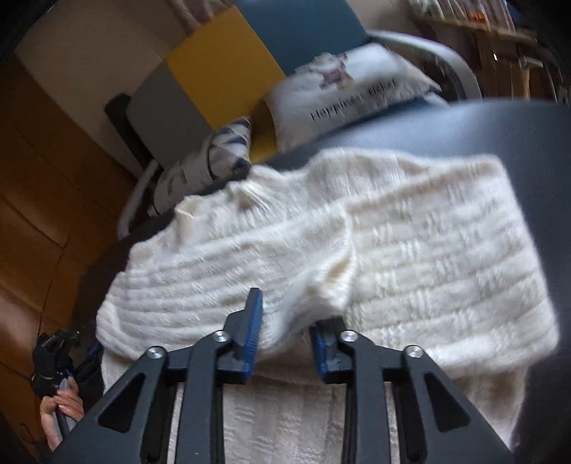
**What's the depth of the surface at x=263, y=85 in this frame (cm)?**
68.3

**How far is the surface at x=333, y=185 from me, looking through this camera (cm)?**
15.2

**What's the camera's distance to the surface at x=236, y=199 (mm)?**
211

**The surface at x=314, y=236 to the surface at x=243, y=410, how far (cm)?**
12.3

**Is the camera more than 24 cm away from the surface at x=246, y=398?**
no

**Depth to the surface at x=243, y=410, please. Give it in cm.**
10.7

